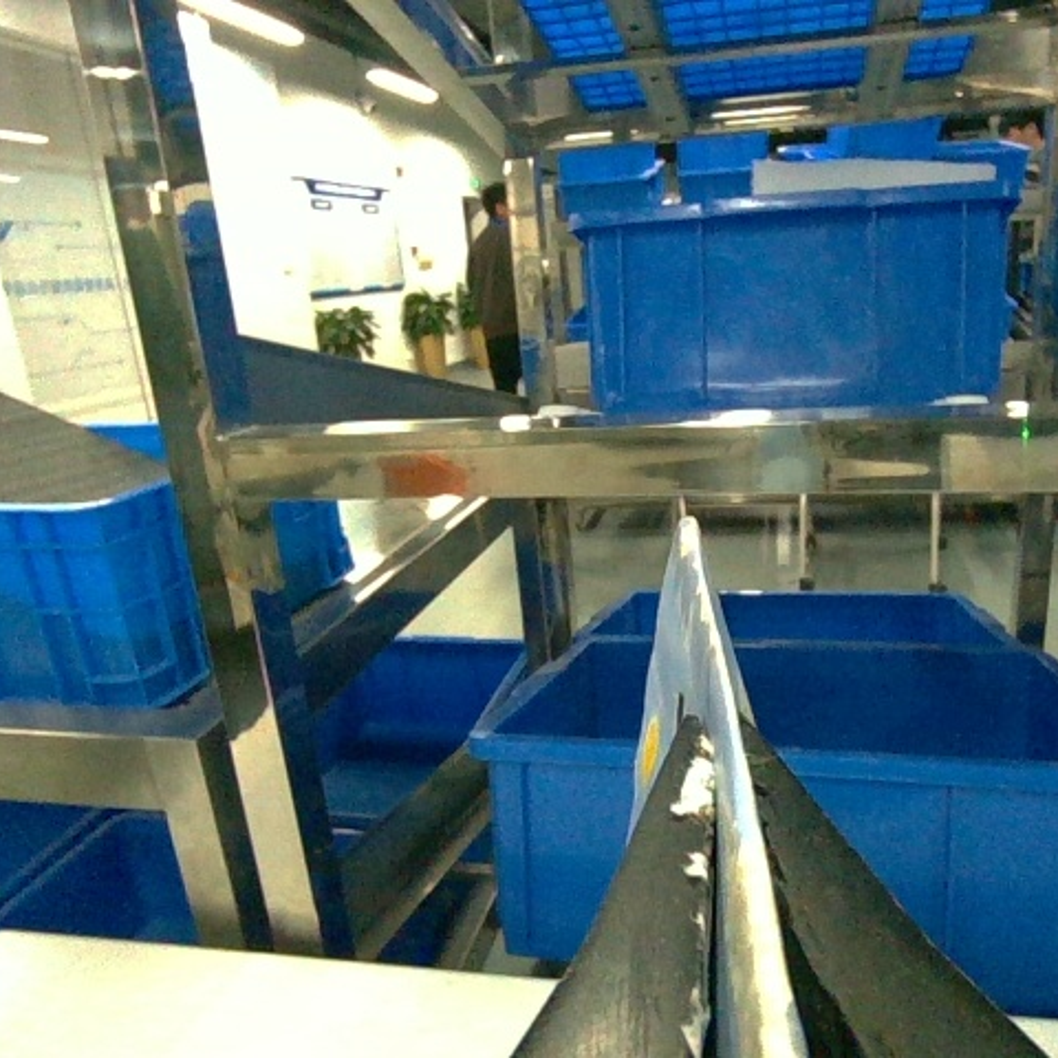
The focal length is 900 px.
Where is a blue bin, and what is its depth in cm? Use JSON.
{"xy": [706, 318], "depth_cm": 73.6}
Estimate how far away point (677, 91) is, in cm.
94.0
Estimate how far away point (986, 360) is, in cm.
69.6
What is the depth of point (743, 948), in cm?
7.0
